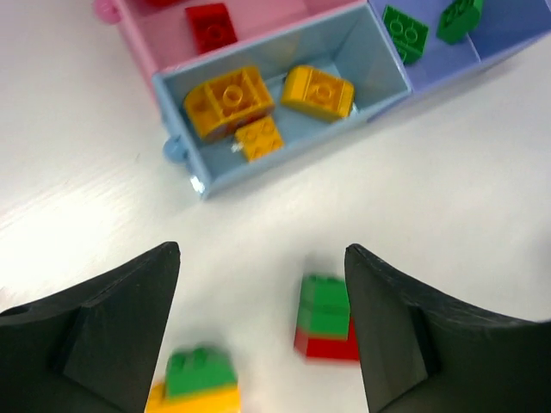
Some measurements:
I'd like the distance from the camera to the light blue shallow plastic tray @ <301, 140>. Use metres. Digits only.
0.218
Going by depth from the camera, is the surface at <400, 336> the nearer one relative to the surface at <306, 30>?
yes
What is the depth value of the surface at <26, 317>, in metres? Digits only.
0.066
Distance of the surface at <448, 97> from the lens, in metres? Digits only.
0.337
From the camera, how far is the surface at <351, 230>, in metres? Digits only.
0.297
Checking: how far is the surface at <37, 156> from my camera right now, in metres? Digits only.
0.242
